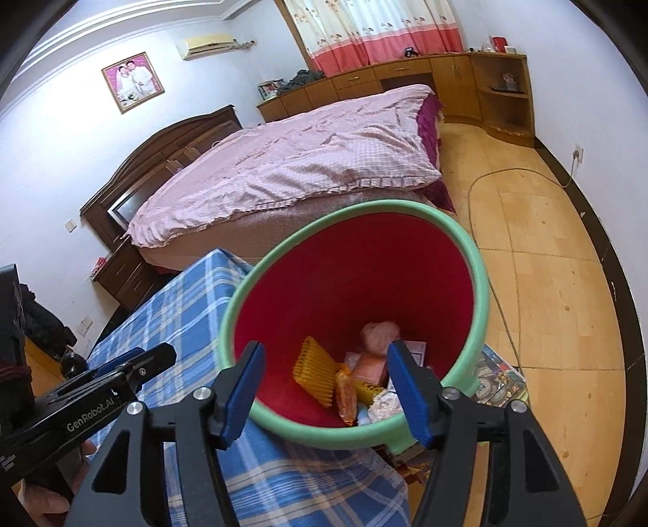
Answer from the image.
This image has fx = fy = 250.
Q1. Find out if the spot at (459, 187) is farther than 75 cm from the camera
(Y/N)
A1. Y.

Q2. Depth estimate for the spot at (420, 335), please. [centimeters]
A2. Approx. 37.0 cm.

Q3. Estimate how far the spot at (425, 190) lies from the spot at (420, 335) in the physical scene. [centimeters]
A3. Approx. 36.2 cm.

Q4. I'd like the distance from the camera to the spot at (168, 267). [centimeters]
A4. Approx. 141.8 cm.

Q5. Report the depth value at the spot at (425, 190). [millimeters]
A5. Approx. 540 mm.

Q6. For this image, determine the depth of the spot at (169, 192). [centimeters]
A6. Approx. 153.4 cm.

